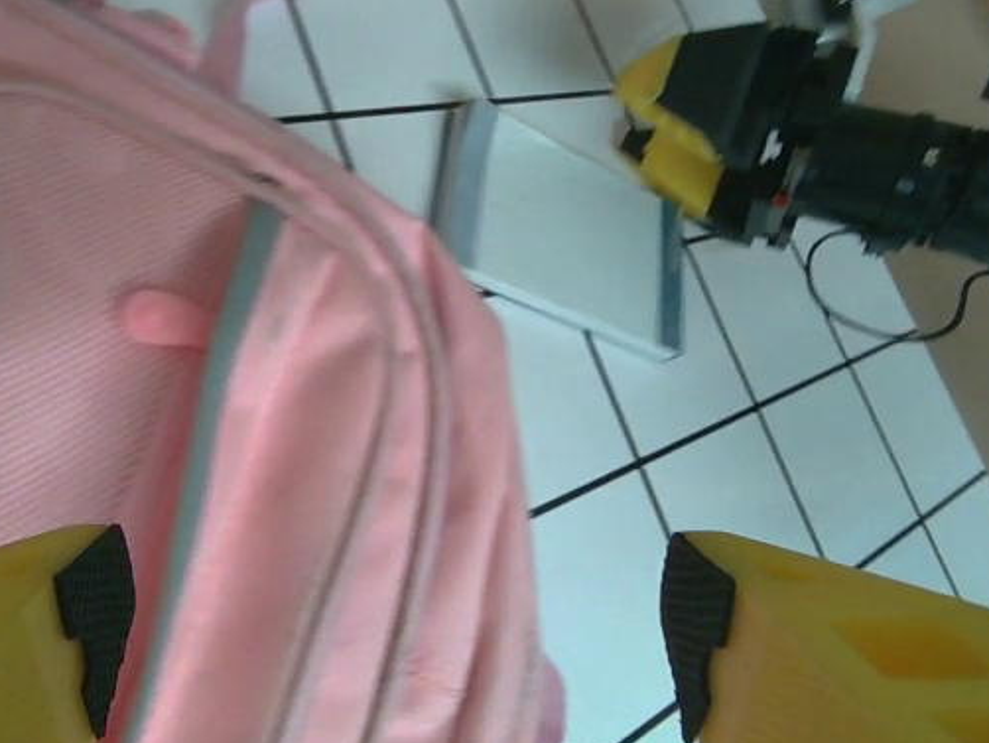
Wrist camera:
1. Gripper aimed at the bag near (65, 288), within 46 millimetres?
No
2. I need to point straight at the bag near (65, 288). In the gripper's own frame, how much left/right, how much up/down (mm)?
left: 93 / down: 28
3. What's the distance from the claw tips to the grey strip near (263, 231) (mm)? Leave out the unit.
147
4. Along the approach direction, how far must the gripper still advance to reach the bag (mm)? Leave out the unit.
129
